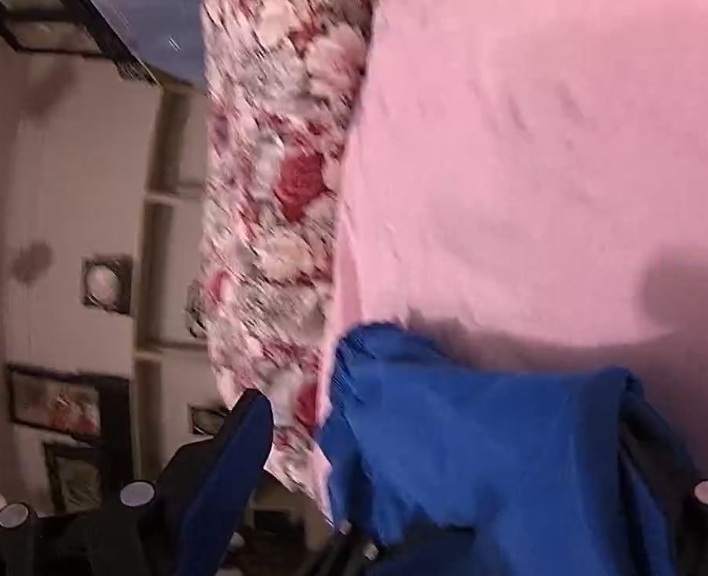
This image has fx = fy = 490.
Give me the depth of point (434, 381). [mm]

201 millimetres or so.

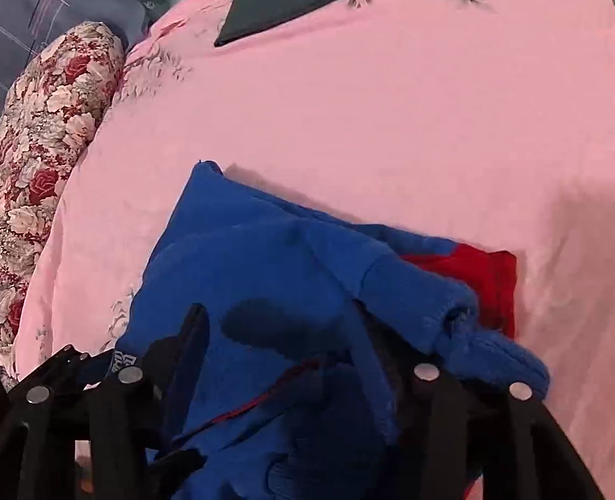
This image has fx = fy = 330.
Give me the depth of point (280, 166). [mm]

226 millimetres or so.

